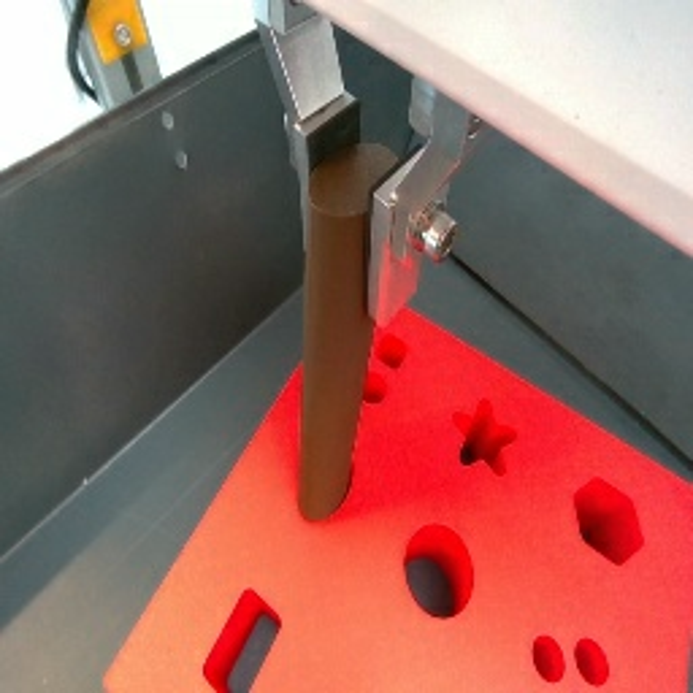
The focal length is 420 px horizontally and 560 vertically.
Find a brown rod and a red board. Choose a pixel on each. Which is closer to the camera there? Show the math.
Brown rod: pixel (337, 328), depth ≈ 13.6 cm
Red board: pixel (564, 550), depth ≈ 21.9 cm
Comparison: 13.6 < 21.9
Closer: brown rod
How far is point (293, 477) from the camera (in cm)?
23.9
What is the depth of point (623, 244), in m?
0.30
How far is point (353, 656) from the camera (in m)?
0.20
